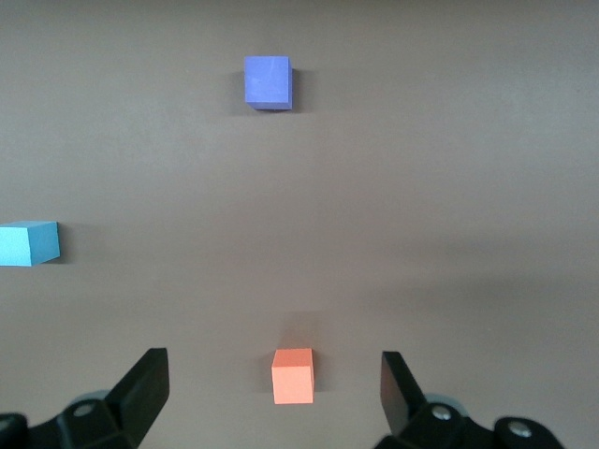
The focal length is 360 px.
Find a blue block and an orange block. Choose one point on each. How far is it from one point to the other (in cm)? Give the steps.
Blue block: pixel (28, 242), depth: about 53.6 cm
Orange block: pixel (292, 364), depth: about 57.1 cm
Gap in the image plane: about 43.9 cm
Depth gap = 57.1 - 53.6 = 3.5 cm
Straight-line distance = sqrt(gap in the image plane^2 + depth gap^2) = sqrt(43.9^2 + 3.5^2) = 44.0 cm
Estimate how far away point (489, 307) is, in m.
0.584
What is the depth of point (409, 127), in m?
0.544
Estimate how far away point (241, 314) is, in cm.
60.7
